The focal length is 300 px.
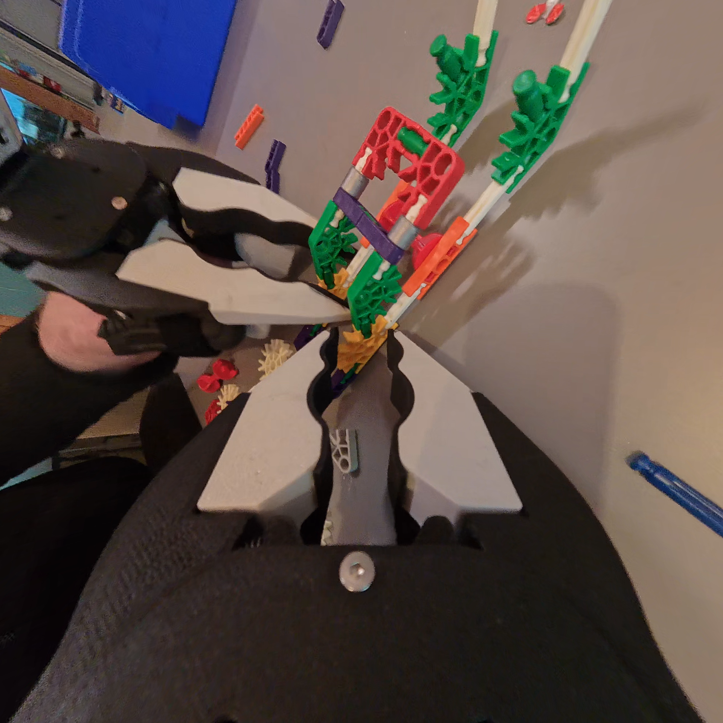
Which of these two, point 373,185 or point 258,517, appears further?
point 373,185

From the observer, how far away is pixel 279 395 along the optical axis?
9.2 cm

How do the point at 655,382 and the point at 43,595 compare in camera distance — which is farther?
the point at 43,595

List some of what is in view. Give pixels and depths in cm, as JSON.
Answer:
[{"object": "blue bin lid", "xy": [148, 58], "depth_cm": 27.6}, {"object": "yellow connector", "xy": [358, 348], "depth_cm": 15.3}, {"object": "blue rod", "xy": [676, 489], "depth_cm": 8.5}]

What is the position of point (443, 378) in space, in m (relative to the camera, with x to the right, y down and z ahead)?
(0.027, 0.006, 0.100)

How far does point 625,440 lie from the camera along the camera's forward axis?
97 mm

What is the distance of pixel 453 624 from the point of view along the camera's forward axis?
44 mm

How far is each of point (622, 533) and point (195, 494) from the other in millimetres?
125

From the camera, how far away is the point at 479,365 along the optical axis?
128 mm

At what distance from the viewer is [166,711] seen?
0.120 ft

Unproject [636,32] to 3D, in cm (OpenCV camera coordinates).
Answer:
(9.1, -10.9, 10.1)

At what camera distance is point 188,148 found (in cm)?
35.7

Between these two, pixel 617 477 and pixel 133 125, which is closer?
pixel 617 477

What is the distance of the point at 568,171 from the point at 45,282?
0.691 feet

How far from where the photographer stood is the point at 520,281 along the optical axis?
0.393ft

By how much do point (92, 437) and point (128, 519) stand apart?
78.3cm

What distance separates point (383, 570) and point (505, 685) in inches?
0.78

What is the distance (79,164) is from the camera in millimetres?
142
